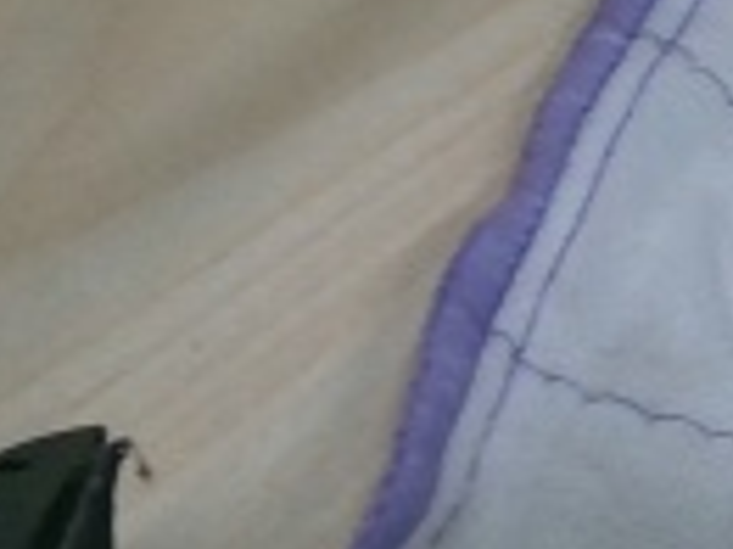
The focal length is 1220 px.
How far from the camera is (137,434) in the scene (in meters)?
0.120

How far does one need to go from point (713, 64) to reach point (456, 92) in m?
0.033

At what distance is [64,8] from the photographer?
0.142 metres

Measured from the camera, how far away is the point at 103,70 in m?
0.139

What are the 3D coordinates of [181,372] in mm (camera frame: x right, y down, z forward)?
(-19, 10, 124)

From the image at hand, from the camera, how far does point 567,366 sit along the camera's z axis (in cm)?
13.1

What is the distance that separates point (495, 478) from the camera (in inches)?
4.88

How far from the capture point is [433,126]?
14.3 centimetres

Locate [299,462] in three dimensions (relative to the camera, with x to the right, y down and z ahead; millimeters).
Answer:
(-7, 19, 121)

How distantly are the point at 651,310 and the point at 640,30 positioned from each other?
1.49 inches

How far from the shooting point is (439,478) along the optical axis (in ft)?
0.403

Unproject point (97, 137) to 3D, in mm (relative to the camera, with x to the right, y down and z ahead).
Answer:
(-29, -15, 135)

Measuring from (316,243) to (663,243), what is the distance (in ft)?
0.131

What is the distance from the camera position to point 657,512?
0.409ft

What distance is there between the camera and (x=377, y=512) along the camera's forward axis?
0.118m

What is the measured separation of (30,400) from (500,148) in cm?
6.1
